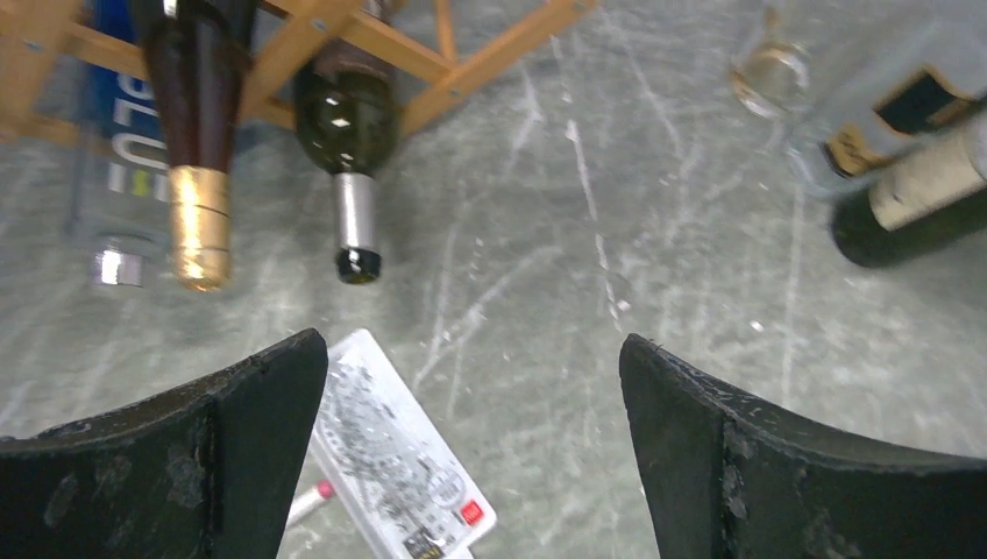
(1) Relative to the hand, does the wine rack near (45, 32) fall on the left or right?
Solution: The answer is left.
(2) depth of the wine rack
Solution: Maybe 0.263 metres.
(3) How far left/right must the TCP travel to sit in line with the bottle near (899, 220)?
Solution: About 0.313 metres right, I think.
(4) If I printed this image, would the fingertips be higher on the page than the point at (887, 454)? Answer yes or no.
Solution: Yes.
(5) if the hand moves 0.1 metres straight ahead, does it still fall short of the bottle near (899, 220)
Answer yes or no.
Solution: Yes.
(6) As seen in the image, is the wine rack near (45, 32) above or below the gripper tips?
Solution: The wine rack near (45, 32) appears above the gripper tips in the image.
